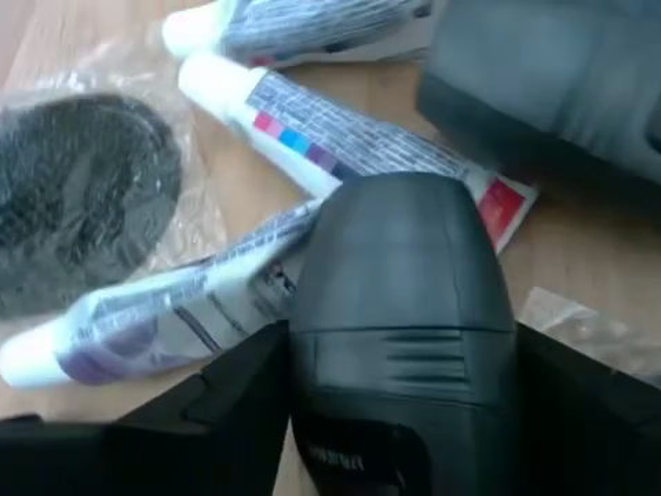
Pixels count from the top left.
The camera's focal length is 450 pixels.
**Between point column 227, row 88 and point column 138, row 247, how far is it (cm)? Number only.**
5.5

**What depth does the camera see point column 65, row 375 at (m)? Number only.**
0.105

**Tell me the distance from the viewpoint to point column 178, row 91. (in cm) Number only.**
15.2

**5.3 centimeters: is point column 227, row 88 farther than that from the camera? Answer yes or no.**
yes

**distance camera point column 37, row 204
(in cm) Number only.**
14.7

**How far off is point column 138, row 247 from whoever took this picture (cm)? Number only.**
13.6

